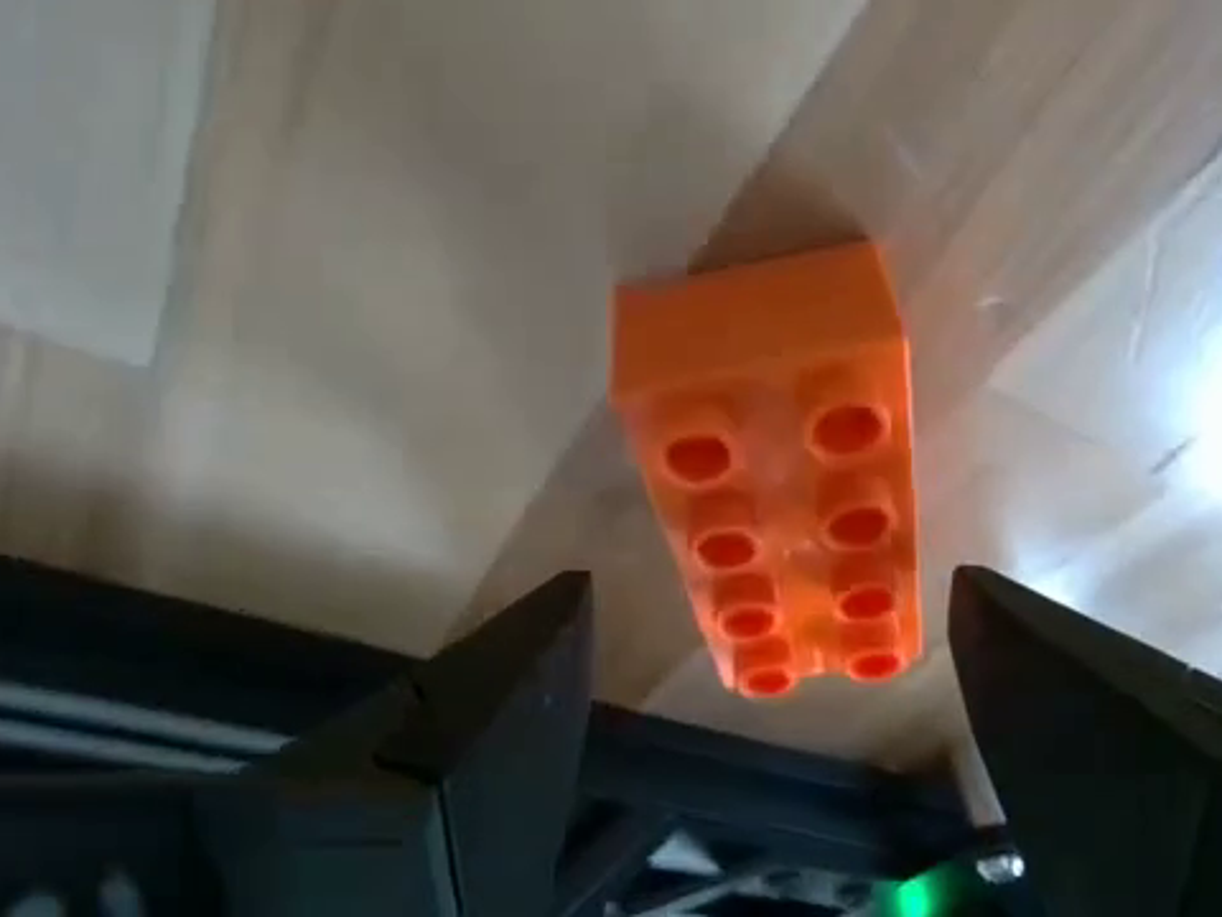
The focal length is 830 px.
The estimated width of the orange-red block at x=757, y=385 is 3.1 cm.
